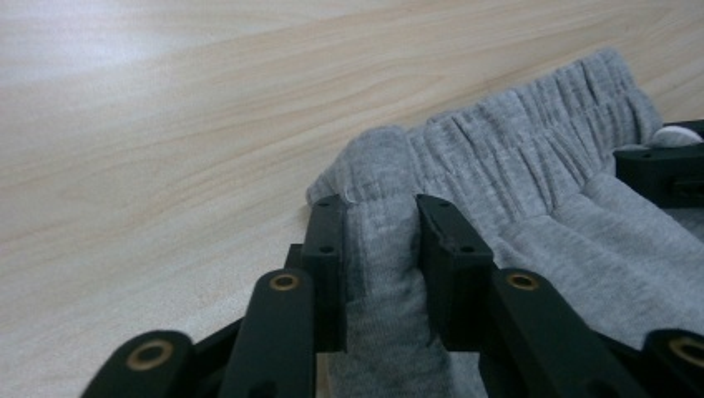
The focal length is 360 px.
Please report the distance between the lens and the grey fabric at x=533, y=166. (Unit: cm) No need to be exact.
roughly 15cm

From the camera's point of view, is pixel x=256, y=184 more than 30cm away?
no

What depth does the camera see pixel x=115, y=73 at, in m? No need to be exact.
roughly 0.14m

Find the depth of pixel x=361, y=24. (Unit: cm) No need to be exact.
roughly 18cm

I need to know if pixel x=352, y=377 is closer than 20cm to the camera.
yes

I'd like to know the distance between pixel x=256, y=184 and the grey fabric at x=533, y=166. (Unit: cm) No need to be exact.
roughly 11cm

